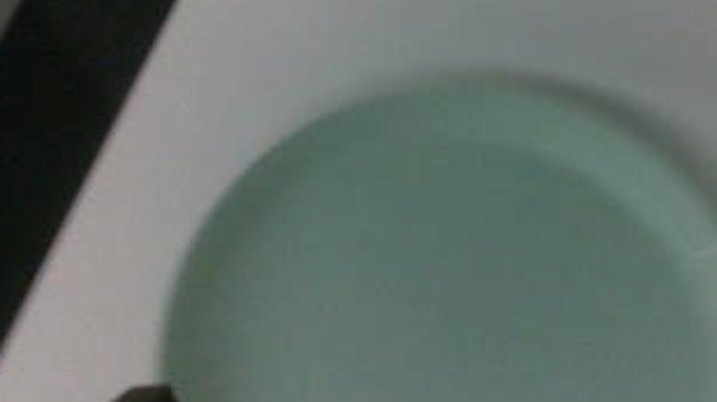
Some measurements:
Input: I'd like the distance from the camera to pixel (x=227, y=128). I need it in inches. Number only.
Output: 14.6
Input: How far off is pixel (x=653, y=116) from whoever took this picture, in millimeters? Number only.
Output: 363
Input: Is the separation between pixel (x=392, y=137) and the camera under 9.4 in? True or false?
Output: false
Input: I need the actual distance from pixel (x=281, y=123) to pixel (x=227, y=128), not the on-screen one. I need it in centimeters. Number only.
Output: 1.8
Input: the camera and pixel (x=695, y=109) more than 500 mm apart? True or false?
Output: false
